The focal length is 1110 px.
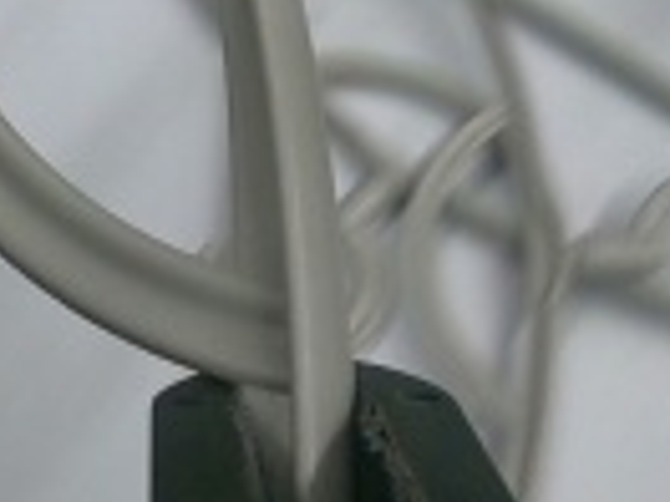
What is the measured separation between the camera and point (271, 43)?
0.13m

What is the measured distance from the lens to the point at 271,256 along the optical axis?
0.12 meters

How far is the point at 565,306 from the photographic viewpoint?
38.4 centimetres

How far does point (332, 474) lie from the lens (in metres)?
0.10

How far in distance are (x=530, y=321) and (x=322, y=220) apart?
0.28 m

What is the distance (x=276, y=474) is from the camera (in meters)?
0.10

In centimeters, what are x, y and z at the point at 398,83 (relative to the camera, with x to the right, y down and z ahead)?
(2.2, -6.1, 42.8)

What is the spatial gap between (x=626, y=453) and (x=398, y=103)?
0.15 metres

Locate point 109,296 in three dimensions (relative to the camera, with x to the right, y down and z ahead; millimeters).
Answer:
(-23, 5, 110)

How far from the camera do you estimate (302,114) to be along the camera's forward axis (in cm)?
12.2

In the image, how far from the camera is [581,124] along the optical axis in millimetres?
427

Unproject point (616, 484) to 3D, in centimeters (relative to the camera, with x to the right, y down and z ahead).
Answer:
(8.7, 7.4, 35.1)

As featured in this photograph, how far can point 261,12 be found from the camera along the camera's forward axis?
5.27 inches

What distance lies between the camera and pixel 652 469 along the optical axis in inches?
13.98
